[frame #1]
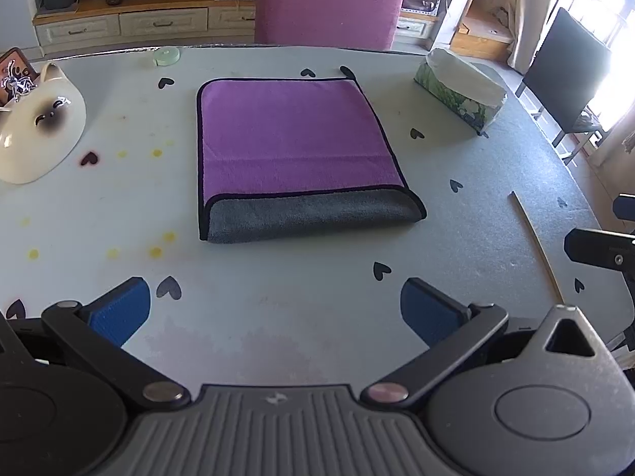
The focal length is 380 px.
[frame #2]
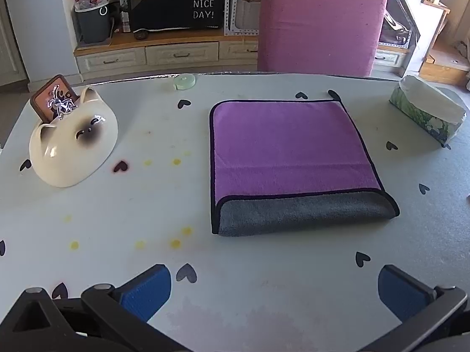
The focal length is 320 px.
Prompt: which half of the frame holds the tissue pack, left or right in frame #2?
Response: right

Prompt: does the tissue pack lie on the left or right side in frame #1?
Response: right

